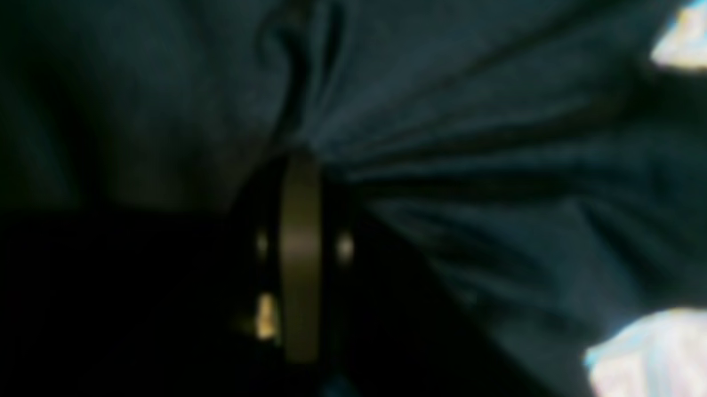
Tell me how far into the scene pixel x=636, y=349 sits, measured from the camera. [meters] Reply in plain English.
0.136 m.

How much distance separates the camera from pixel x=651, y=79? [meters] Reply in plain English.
That's 0.133 m.

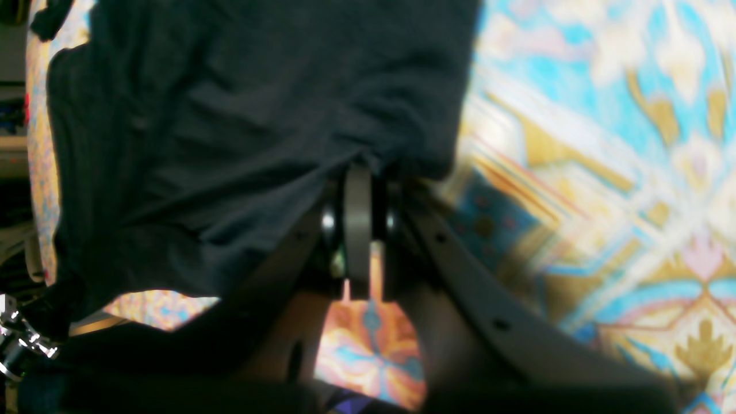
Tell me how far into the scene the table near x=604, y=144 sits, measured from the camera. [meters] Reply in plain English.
0.102 m.

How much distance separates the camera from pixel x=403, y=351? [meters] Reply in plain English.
That's 0.155 m.

